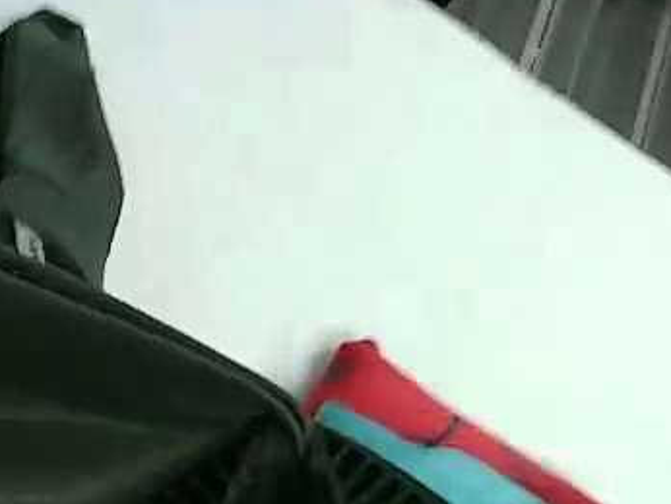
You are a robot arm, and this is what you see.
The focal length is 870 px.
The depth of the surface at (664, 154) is 1.383m.
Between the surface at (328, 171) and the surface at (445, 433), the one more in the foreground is the surface at (445, 433).
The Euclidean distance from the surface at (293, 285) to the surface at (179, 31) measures 0.112m.
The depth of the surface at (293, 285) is 0.338m.
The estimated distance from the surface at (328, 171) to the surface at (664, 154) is 1.150m.
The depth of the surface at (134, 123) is 0.337m.
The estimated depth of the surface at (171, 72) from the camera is 0.350m.
